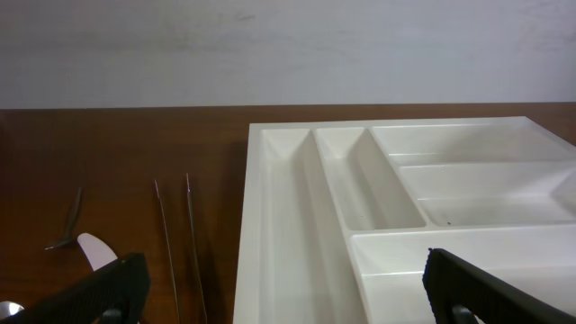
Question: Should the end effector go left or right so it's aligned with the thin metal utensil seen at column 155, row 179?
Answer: Compared with the jaws, the thin metal utensil seen at column 155, row 179 is off to the left.

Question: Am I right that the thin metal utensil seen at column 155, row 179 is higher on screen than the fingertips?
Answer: Yes.

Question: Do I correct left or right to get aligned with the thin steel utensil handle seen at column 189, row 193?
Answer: Aligning the TCP with the thin steel utensil handle seen at column 189, row 193 requires a shift to the left.

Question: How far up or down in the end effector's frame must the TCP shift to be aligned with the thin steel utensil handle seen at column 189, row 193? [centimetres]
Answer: The up/down offset of the thin steel utensil handle seen at column 189, row 193 from the tool axis, in gripper coordinates, is 13 cm down.

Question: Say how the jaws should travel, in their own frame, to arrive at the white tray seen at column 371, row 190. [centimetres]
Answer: The TCP reaches the white tray seen at column 371, row 190 after a tool-frame translation of 11 cm to the right, 12 cm down and 25 cm forward.

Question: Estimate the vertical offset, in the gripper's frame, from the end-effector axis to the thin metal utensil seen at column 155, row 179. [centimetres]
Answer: The up/down offset of the thin metal utensil seen at column 155, row 179 from the tool axis, in the gripper's frame, is 12 cm down.

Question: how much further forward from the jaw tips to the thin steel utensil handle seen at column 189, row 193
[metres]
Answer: Along the tool axis, the thin steel utensil handle seen at column 189, row 193 sits beyond the tool tip by 0.25 m.

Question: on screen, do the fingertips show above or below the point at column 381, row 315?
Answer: In the picture, the fingertips are above the point at column 381, row 315.

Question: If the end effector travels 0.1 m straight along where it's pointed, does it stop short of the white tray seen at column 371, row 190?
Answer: yes

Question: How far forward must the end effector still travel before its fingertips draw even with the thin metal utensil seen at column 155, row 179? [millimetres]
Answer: Along the gripper's pointing direction, the thin metal utensil seen at column 155, row 179 lies ahead of the fingertips by 276 mm.

